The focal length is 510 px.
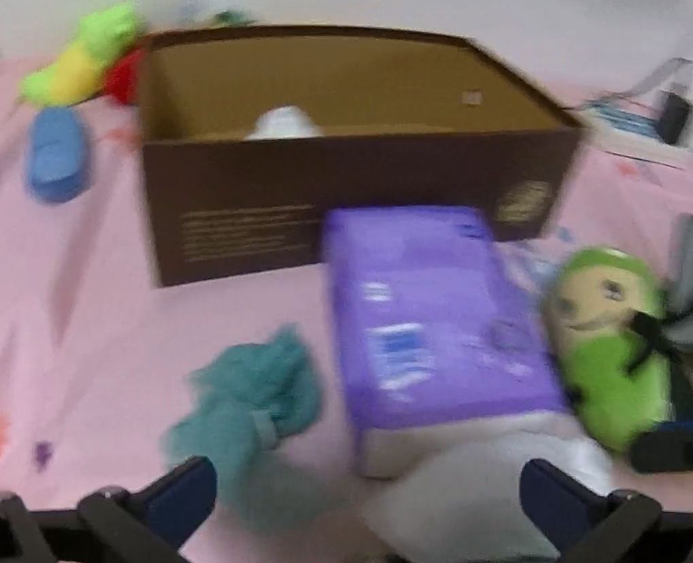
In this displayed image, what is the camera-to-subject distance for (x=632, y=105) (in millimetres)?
730

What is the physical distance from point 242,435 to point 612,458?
21.7 centimetres

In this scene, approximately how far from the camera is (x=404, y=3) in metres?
0.639

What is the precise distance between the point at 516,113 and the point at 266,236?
0.259 meters

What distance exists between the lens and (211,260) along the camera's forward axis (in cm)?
31.4

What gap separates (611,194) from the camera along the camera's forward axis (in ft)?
1.590

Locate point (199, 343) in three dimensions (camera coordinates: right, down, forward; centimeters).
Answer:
(-8.8, 3.5, 29.3)

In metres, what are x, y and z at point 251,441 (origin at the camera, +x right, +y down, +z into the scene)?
(-0.043, 0.070, 0.214)

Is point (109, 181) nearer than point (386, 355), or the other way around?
point (386, 355)

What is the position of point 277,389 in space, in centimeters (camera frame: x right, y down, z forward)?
(-3.3, 5.1, 23.6)

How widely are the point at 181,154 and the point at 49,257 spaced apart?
181mm

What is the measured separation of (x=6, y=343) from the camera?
0.302 m

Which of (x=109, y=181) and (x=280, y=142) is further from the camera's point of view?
(x=109, y=181)

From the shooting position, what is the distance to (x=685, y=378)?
313mm

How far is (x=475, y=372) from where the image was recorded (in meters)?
0.225

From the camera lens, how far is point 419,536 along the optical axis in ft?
0.516

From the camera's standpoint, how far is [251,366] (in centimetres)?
23.8

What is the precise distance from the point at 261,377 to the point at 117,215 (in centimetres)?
24.2

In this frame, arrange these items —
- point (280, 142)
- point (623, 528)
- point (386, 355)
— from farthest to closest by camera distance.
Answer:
point (280, 142) > point (386, 355) > point (623, 528)

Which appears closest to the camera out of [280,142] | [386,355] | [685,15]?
[386,355]

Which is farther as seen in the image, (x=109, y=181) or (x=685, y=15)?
(x=685, y=15)

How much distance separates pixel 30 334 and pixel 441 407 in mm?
285

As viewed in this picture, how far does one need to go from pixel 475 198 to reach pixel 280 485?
0.226 meters
